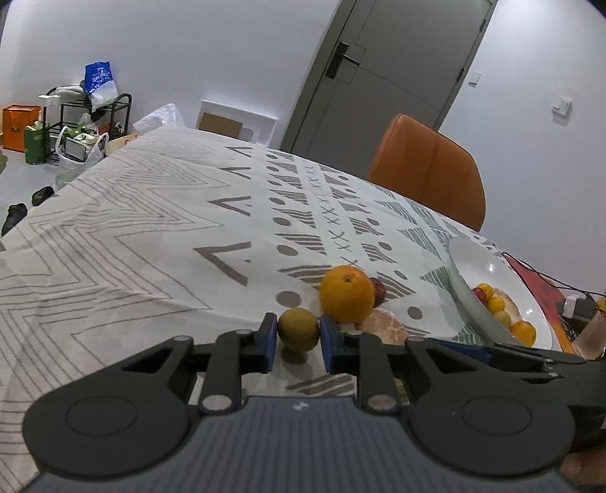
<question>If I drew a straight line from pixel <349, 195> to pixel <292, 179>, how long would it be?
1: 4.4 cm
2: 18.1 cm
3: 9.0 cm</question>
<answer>3</answer>
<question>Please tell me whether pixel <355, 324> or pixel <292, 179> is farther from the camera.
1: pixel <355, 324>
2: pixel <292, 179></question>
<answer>2</answer>
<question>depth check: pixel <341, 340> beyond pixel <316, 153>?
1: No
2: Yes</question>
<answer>1</answer>
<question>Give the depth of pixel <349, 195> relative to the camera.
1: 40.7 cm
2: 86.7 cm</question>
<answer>1</answer>
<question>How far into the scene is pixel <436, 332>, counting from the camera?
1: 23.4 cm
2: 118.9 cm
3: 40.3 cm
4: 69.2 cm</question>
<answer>1</answer>
